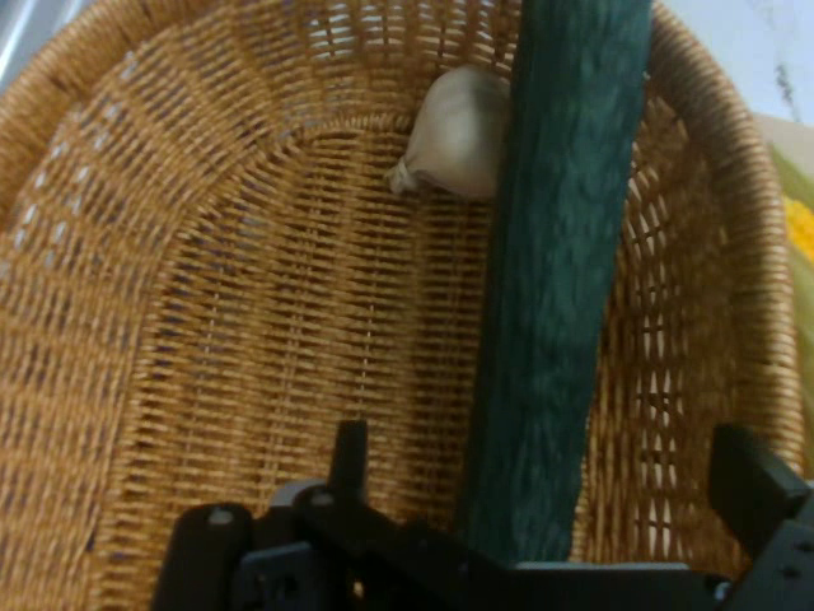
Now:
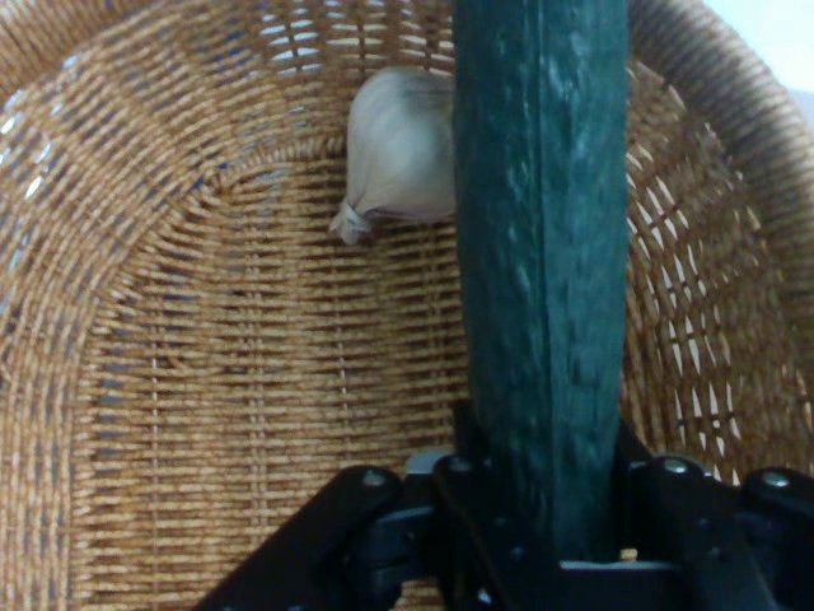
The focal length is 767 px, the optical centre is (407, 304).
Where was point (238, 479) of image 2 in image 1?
[270, 374]
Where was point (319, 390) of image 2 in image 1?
[350, 317]
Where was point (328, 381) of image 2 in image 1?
[359, 311]
